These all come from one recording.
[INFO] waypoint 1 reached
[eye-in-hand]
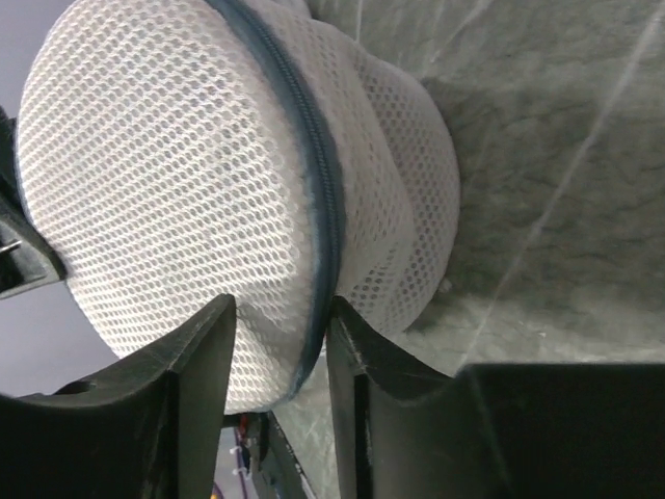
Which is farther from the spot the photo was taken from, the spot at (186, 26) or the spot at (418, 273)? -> spot at (418, 273)
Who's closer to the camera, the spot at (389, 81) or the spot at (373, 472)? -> spot at (373, 472)
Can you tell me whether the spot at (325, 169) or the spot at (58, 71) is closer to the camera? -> spot at (325, 169)
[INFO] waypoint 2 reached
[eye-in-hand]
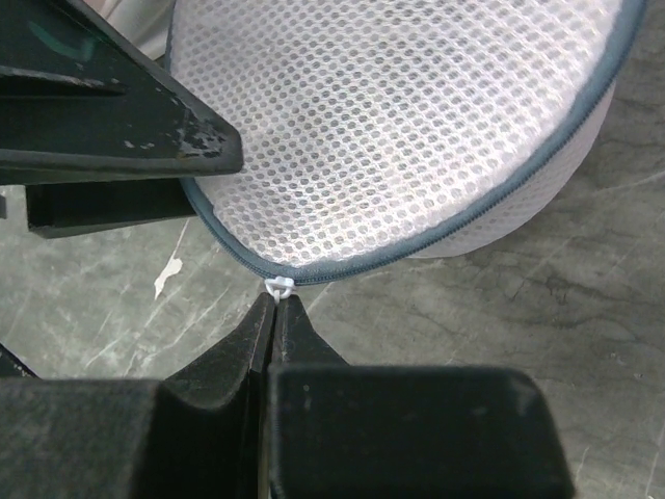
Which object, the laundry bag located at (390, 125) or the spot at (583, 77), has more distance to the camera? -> laundry bag located at (390, 125)
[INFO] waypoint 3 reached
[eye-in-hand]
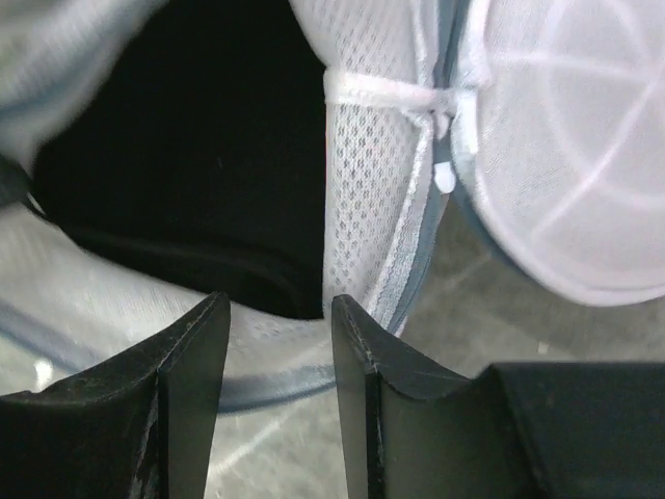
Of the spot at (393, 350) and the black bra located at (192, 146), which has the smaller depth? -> spot at (393, 350)
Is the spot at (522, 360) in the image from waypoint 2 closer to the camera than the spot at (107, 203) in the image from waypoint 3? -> no
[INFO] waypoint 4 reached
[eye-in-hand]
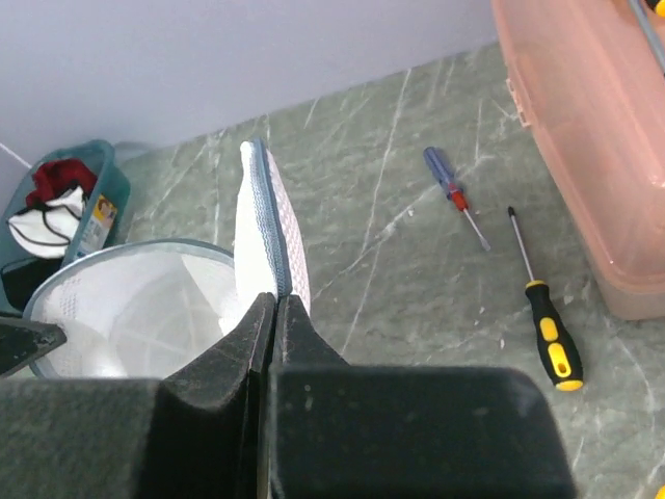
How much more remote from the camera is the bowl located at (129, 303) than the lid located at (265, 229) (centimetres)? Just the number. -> 15.2
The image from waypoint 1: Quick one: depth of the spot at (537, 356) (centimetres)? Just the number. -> 17.1
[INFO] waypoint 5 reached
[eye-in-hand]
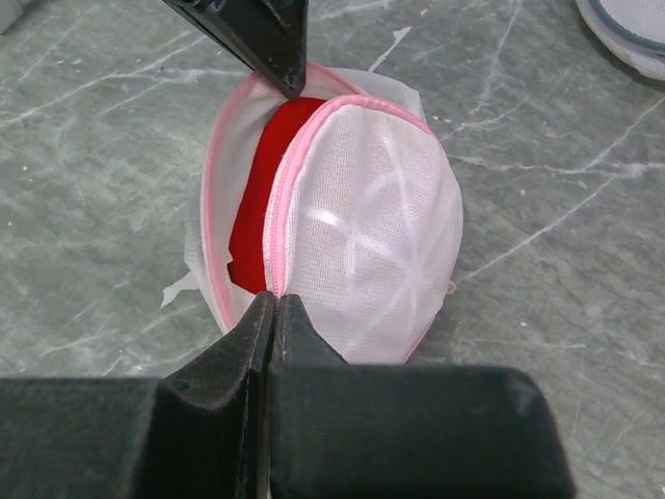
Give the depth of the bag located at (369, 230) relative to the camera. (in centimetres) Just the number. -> 18.4
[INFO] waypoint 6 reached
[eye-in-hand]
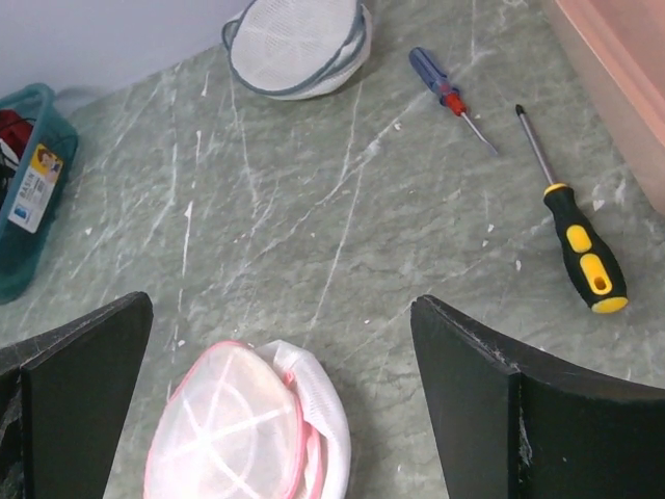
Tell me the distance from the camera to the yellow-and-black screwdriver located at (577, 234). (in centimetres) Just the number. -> 33.3
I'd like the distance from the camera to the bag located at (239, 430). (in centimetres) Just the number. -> 34.1
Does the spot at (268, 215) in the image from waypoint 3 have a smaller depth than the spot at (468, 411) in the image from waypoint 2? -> no
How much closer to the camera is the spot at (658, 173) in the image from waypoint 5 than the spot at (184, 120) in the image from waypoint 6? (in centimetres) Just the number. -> 21.0
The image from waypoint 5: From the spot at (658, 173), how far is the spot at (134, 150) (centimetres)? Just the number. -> 43.4
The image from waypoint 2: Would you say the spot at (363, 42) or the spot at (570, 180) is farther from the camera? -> spot at (570, 180)
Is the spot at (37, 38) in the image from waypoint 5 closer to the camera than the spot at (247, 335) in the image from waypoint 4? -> no
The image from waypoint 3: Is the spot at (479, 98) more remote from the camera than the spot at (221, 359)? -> yes
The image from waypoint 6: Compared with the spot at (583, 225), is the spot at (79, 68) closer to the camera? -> no
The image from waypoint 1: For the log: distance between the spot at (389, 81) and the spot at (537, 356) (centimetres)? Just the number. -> 11.7
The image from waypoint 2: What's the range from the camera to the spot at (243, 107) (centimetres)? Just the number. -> 15.7
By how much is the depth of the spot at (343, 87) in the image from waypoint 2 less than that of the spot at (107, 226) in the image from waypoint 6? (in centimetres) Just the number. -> 44.4
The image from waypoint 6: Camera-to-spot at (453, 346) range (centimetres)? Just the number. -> 11.2
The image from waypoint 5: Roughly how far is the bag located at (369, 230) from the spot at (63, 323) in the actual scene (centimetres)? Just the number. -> 22.5
